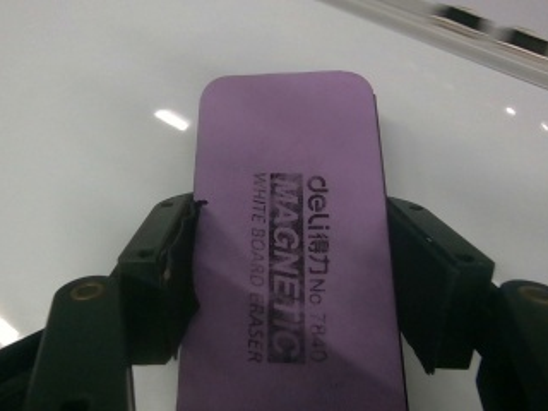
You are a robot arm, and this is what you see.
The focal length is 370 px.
The photo places pixel (148, 329) at a depth of 2.7 in.
The distance from the camera to pixel (180, 314) is 3.0 in.
The Euclidean distance from pixel (17, 29) to pixel (204, 177) measures 5.3 in.
